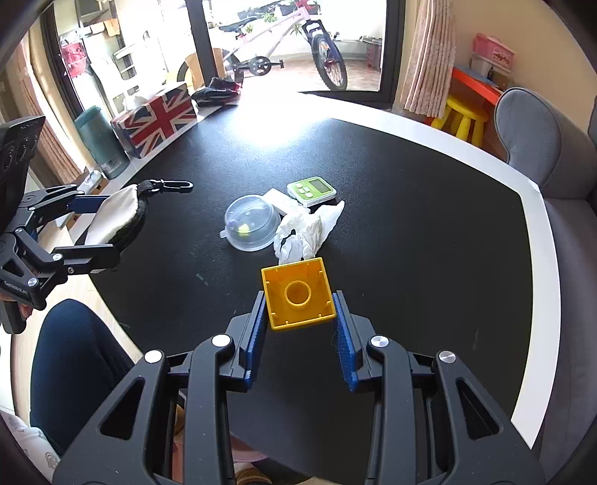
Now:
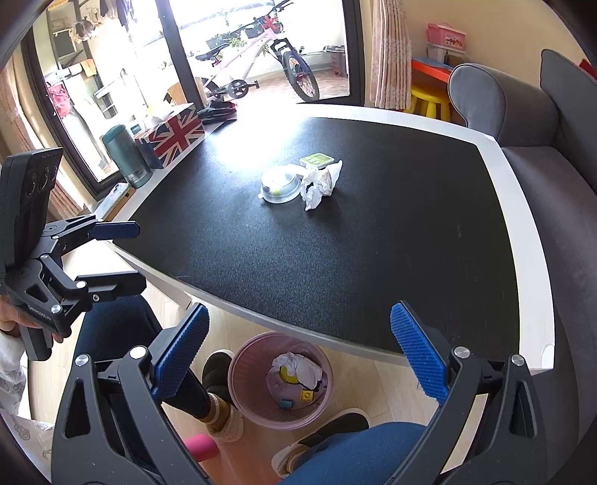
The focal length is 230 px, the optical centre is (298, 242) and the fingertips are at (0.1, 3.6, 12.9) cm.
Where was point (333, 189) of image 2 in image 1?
[321, 245]
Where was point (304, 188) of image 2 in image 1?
[280, 240]
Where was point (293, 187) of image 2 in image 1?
[267, 231]
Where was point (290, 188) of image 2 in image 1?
[264, 233]
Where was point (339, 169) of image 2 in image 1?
[337, 214]
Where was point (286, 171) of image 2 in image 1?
[266, 200]
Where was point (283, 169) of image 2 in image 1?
[261, 198]
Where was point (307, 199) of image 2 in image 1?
[281, 256]
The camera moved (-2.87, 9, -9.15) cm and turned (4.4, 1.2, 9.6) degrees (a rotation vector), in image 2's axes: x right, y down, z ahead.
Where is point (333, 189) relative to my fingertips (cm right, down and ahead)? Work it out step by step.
Same point in image 1: (321, 245)
Lens distortion: small
Corrected for the turn = (321, 245) rotated by (-4.4, -1.2, -9.6) degrees = (318, 259)
Shift in y = 259 − 189 = 70 px
Pixels from centre = 259 − 242 = 17 px
Depth = (focal length × move down − pixels from centre × move ahead) ÷ shift = (230 × 9 − 17 × (-9.15)) ÷ 70 = (2070 − (-155.55)) ÷ 70 = 2225.55 ÷ 70 = 31.8 cm
Right of the camera ≈ 5.0 cm
Down from the camera ≈ -7.5 cm
Offset = (right, down, depth) − fingertips = (5.0, -7.5, 31.8) − (0.1, 3.6, 12.9) = (4.9, -11.1, 18.9) cm
Between the fingers? no
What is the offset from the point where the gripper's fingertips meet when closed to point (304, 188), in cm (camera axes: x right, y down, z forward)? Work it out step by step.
Same point in image 1: (280, 240)
Lens distortion: small
Corrected for the turn = (280, 240) rotated by (-4.4, -1.2, -9.6) degrees = (277, 261)
Shift in y = 261 − 188 = 73 px
Pixels from centre = 261 − 242 = 19 px
Depth = (focal length × move down − pixels from centre × move ahead) ÷ shift = (230 × 9 − 19 × (-9.15)) ÷ 73 = (2070 − (-173.85)) ÷ 73 = 2243.85 ÷ 73 = 30.7 cm
Right of the camera = (x − centre x) × depth ÷ focal length = (304 − 298) × 30.7 ÷ 230 = 0.8 cm
Down from the camera = (y − centre y) × depth ÷ focal length = (188 − 242) × 30.7 ÷ 230 = -7.2 cm
Offset = (right, down, depth) − fingertips = (0.8, -7.2, 30.7) − (0.1, 3.6, 12.9) = (0.7, -10.8, 17.8) cm
Between the fingers? no
